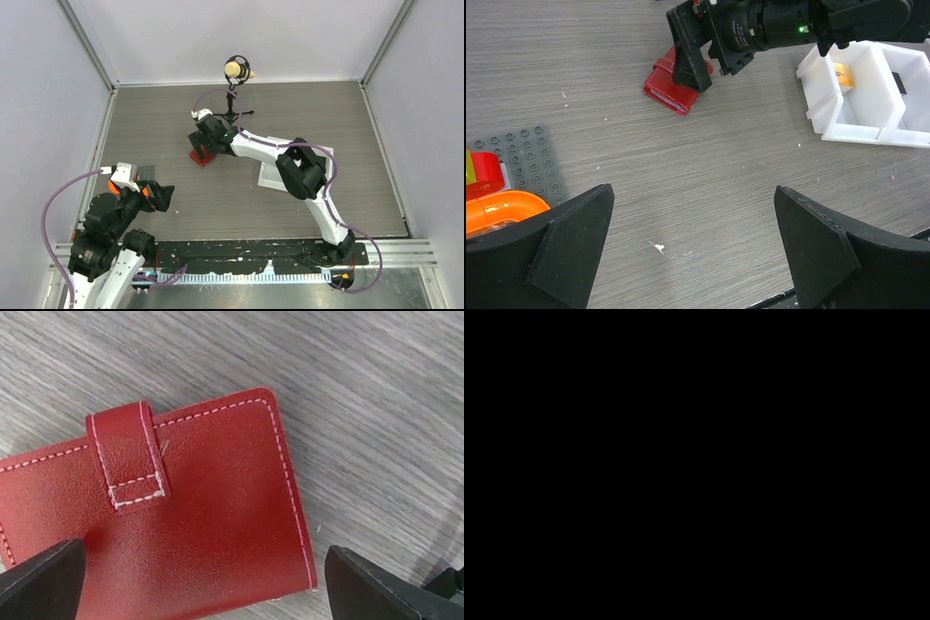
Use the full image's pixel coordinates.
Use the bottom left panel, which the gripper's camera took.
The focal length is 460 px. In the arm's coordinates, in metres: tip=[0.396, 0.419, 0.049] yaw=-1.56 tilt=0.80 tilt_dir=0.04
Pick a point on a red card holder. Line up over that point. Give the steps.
Red card holder: at (180, 509)
Going straight down, the gripper lands at: (201, 547)
Gap right in the image ~ -0.007 m
Gap up in the image ~ 0.013 m
Image right, in the arm's axes = (cos(yaw), sin(yaw)) = (cos(-1.56), sin(-1.56)) = (0.011, -1.000)
Image up, in the arm's axes = (-sin(yaw), cos(yaw)) = (1.000, 0.011)
Move = gap right * image right + gap up * image up = -0.007 * (0.011, -1.000) + 0.013 * (1.000, 0.011) = (0.013, 0.007) m
New position = tip + move = (0.396, 0.419) + (0.013, 0.007) = (0.409, 0.426) m
Length of the move = sqrt(0.013**2 + 0.007**2) = 0.015 m
Already lined up (within 0.02 m)? 0.015 < 0.02, so yes
